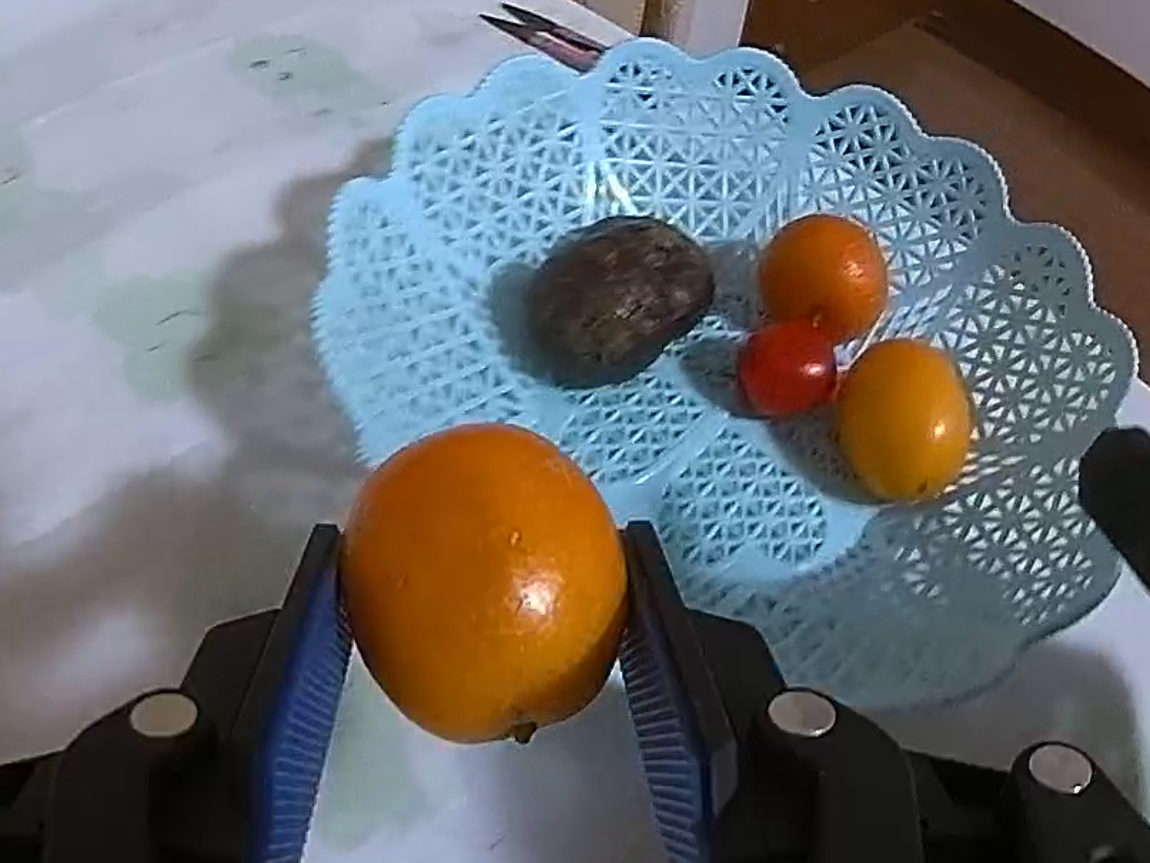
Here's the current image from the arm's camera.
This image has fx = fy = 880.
Any idea how far the small red tomato near (788, 370) is from the dark wrinkled fruit near (621, 287)?
a. 1.1 in
b. 3.6 in
c. 2.0 in
d. 0.6 in
c
The orange near (478, 551) less wide than 2 in?
a. Yes
b. No
a
need width of the dark wrinkled fruit near (621, 287)
a. 1.0 in
b. 1.5 in
c. 0.6 in
d. 2.3 in
b
Could you estimate how far the small red tomato near (788, 370) is from the camera?
a. 8.8 in
b. 13.8 in
a
how far away is the orange near (478, 551) from the pale blue lattice basket near (906, 602)
a. 1.5 in
b. 3.5 in
c. 2.3 in
d. 5.3 in
d
